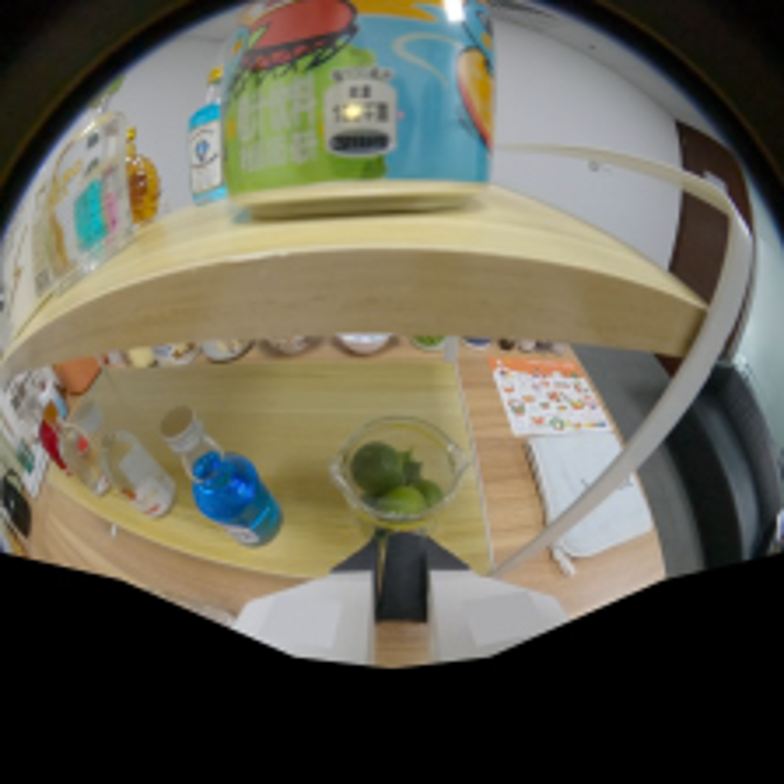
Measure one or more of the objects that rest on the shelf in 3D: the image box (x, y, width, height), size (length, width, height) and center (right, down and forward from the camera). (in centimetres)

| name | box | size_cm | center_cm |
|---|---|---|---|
| blue liquid bottle | [161, 406, 123, 140] | [3.6, 2.6, 9.8] | [-8.0, 5.1, 13.1] |

